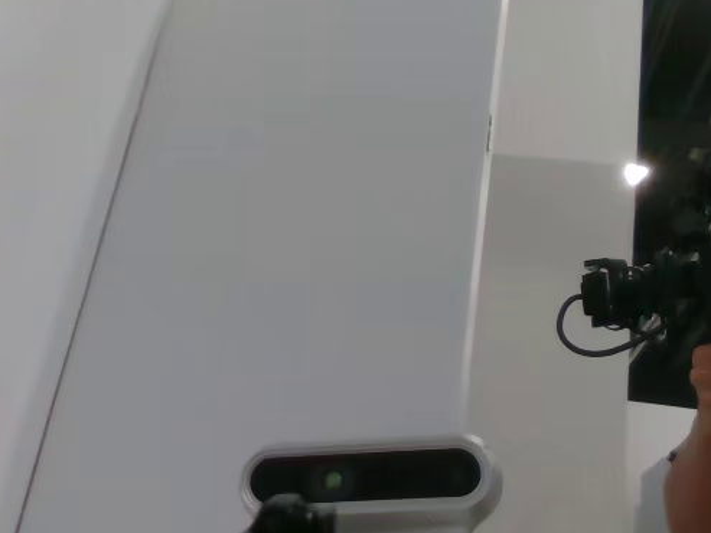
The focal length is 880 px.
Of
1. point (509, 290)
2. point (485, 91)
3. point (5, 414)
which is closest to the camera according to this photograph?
point (5, 414)

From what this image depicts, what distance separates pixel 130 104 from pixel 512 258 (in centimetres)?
110.1

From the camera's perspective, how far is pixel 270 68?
945 millimetres

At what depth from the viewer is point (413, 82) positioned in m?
0.926

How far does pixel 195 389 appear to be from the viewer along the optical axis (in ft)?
2.627

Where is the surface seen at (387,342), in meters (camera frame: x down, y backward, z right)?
(0.070, -0.809, 0.029)

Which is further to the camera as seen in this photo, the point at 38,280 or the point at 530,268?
the point at 530,268

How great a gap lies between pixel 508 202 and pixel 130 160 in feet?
3.754

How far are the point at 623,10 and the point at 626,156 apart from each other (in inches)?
15.42

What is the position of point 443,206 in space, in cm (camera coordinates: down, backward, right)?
(-5.9, -86.5, 8.7)

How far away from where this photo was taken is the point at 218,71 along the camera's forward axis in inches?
37.28

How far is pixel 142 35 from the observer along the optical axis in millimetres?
929

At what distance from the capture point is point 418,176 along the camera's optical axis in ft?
2.887

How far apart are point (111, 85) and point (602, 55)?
4.724ft

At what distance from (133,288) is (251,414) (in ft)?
0.570

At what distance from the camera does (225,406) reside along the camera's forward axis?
793 millimetres

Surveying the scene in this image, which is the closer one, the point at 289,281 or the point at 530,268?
the point at 289,281

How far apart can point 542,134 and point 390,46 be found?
1.081m

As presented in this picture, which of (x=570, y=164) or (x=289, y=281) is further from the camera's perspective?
(x=570, y=164)

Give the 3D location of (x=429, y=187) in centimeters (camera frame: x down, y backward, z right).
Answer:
(-7.8, -87.4, 7.3)

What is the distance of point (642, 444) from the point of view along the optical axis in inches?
86.41

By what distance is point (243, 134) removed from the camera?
0.912 meters

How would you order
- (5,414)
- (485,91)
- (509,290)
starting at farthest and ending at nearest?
(509,290)
(485,91)
(5,414)
